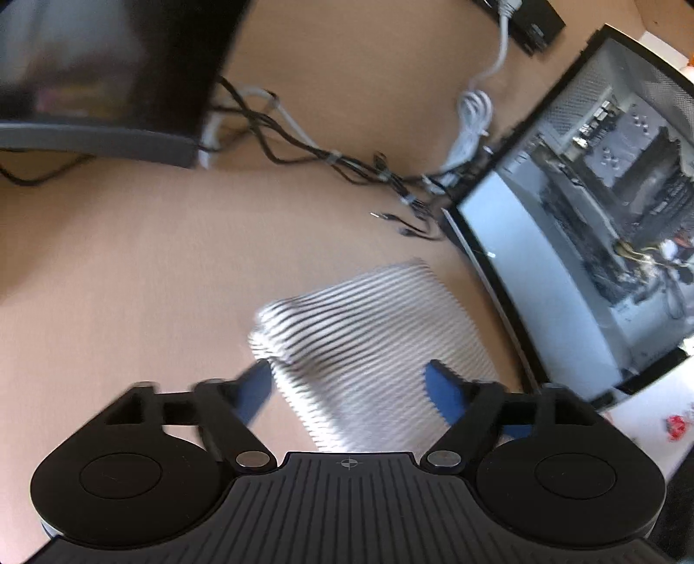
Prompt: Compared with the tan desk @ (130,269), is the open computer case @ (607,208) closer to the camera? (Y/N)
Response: N

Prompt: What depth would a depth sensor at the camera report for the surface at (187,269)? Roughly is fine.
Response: approx. 22 centimetres

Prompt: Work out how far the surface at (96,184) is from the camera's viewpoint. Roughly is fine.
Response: approx. 21 centimetres

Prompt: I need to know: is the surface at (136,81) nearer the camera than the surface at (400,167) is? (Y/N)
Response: Y

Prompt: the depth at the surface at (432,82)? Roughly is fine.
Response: approx. 35 centimetres

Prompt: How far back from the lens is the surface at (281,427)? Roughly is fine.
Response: approx. 18 centimetres

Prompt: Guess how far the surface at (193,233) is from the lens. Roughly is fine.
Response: approx. 24 centimetres

